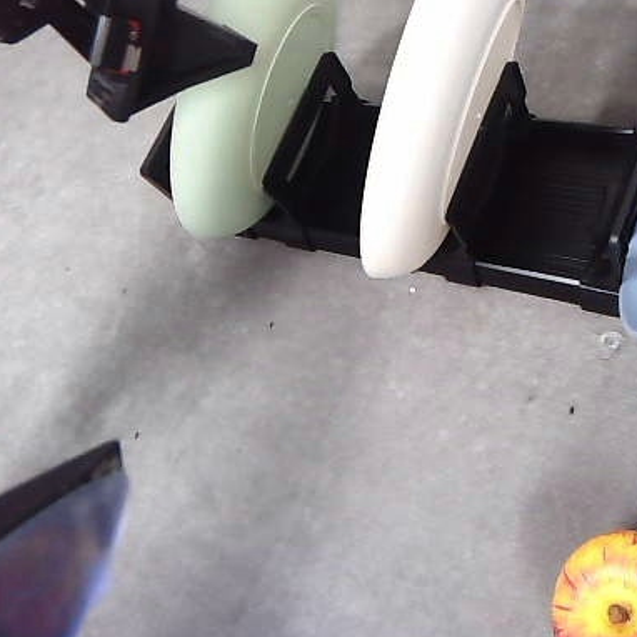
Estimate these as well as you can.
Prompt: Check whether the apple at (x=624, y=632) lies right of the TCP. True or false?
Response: True

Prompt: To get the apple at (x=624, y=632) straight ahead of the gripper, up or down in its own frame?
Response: Down

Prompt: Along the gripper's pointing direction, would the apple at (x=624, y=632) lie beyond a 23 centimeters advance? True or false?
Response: False

